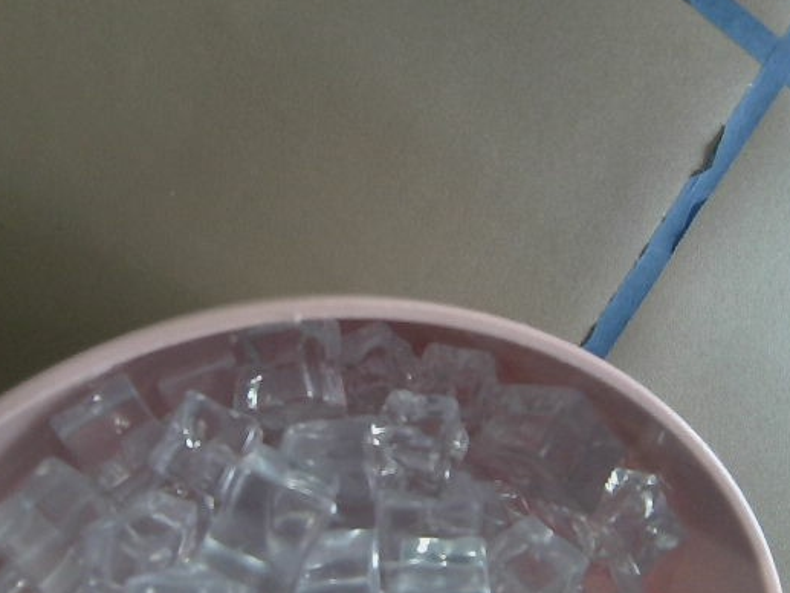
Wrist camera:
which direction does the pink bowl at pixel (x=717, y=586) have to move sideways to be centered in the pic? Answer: left
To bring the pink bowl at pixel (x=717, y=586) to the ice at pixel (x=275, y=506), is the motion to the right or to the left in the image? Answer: left
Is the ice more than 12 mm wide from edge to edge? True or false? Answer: true
